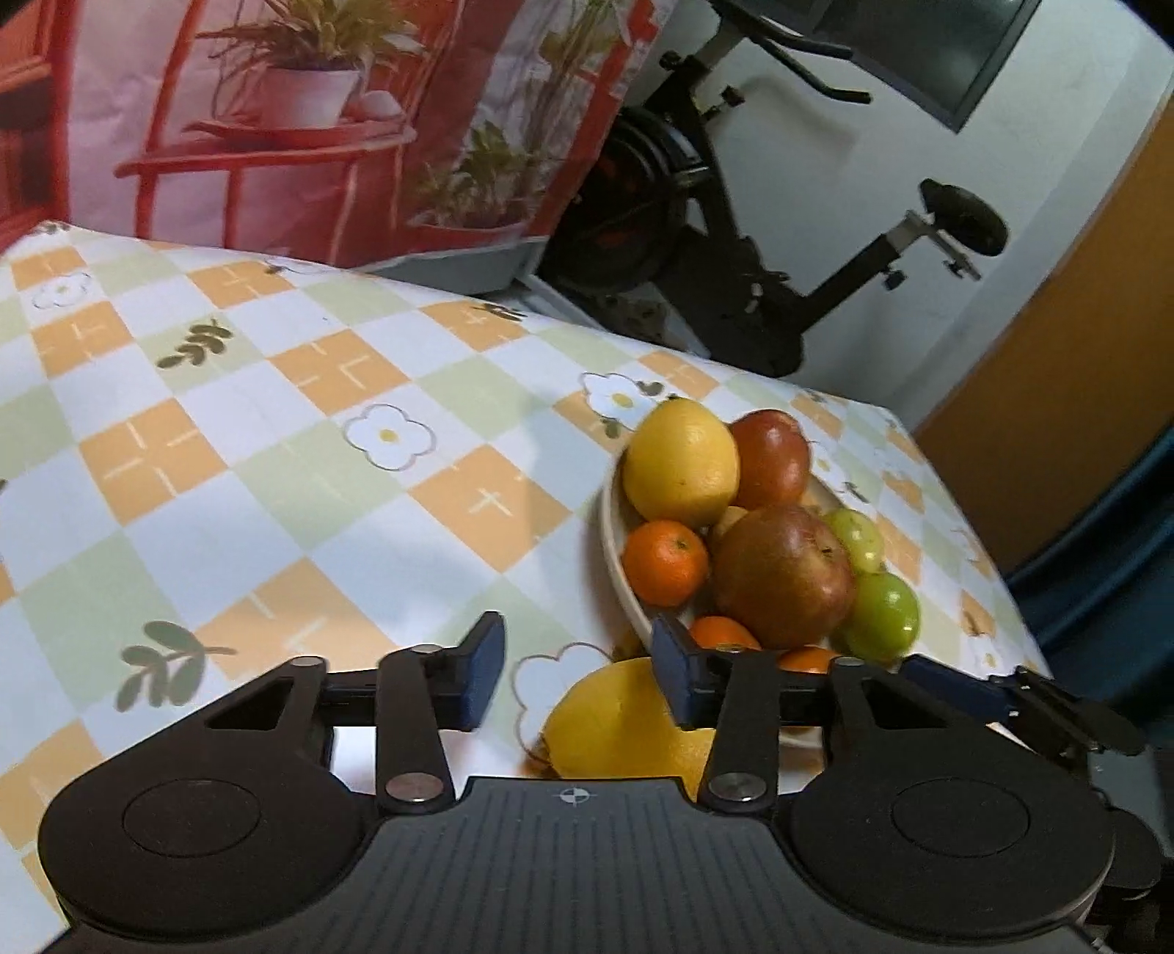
**Can I get the width of the yellow lemon at (682, 455)? Use cm. Tell me briefly.**
Approximately 5.4 cm.

**Of the beige plate at (617, 514) and the exercise bike at (625, 233), which sits deeper in the scene? Tell me briefly.**
Farther: the exercise bike

**For this image, determine the depth of the yellow lemon at (682, 455). Use cm. Tell me briefly.**
Estimated at 24.1 cm.

**What's the camera's distance to the green apple at (853, 528)? Use cm. Tell me briefly.**
28.3 cm, roughly.

**Using depth, how far is the green apple at (853, 528) from the beige plate at (617, 514)? Use cm. Tell me briefly.**
Straight line: 14.4 cm.

